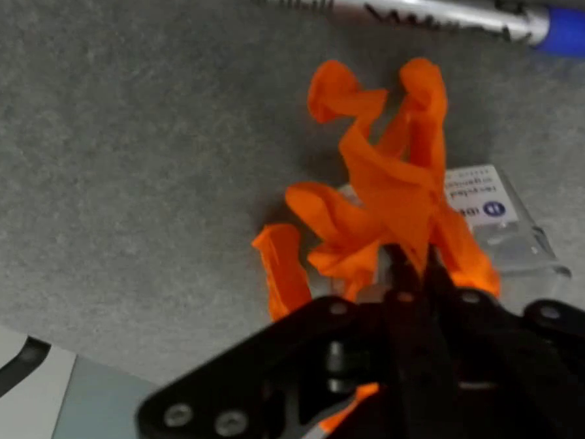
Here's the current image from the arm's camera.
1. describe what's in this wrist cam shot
A black gripper is over a crumpled orange glove-like item on a grey surface, with a clear plastic item with a white label behind it and a silver and blue marker nearby.
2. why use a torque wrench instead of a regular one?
It lets you tighten a fastener to a set torque so you don't over- or under-tighten it.
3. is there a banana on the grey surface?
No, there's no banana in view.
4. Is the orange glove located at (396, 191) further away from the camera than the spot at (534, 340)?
Yep
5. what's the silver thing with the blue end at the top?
a marker pen
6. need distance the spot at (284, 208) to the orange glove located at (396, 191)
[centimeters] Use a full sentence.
The vector from the spot at (284, 208) to the orange glove located at (396, 191) has a length of 11.9 centimeters.
